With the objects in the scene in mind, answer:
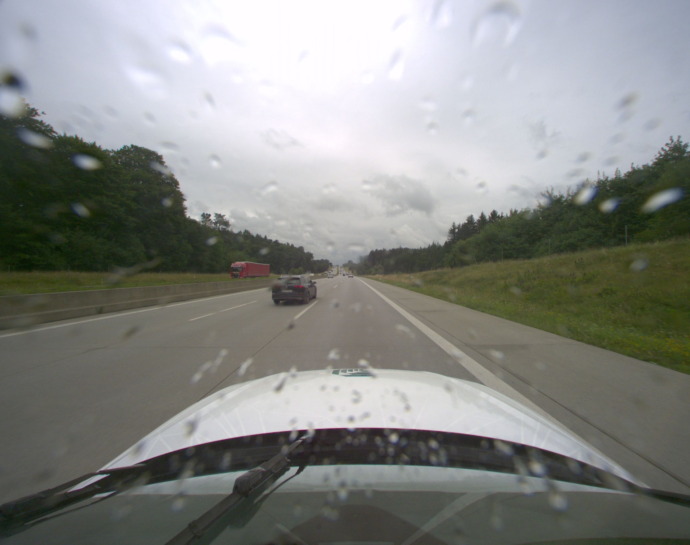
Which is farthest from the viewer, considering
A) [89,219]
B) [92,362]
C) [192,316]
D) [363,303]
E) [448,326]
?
[89,219]

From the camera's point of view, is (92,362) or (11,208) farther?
(11,208)

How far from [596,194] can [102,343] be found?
45.6 meters

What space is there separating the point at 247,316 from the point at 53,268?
49085mm

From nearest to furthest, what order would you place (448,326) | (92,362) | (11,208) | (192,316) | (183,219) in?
(92,362), (448,326), (192,316), (11,208), (183,219)

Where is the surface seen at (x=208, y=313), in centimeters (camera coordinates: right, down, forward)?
(-560, 165, 1020)

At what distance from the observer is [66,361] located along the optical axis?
4.58m

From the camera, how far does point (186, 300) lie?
53.0ft

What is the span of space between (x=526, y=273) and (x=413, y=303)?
29.3 feet

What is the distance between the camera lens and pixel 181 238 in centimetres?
6378

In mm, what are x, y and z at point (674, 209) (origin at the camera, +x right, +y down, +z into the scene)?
(23153, -4301, 18427)

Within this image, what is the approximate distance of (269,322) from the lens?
26.8 ft

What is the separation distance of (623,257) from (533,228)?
24725 mm

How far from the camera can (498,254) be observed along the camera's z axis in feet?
125

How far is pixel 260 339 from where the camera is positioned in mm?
6024

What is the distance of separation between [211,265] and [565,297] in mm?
81111

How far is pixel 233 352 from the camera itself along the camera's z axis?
4.96 m

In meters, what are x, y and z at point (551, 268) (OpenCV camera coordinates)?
(12.66, -0.15, 16.19)

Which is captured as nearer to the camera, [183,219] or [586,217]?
[586,217]

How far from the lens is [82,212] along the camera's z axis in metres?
47.0

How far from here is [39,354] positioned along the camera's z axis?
16.8ft

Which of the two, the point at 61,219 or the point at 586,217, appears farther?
the point at 61,219

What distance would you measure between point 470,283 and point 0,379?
2333 centimetres
